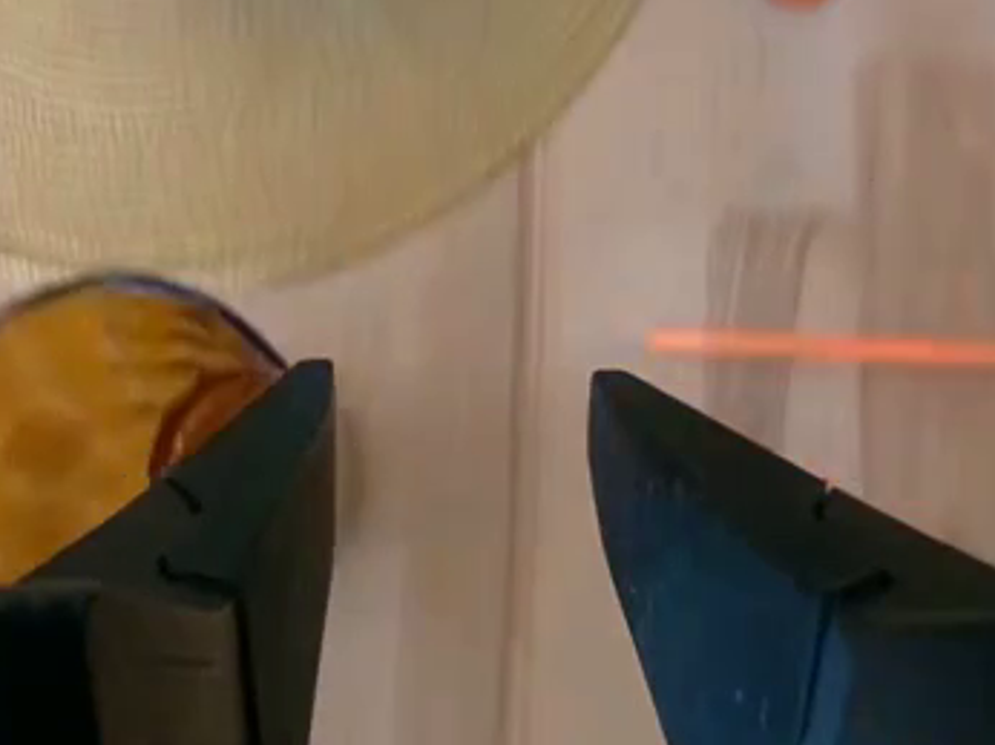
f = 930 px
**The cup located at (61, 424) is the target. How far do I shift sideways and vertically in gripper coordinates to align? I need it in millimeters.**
77 to the left, 44 down

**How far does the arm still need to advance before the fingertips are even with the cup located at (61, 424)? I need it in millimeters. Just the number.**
68

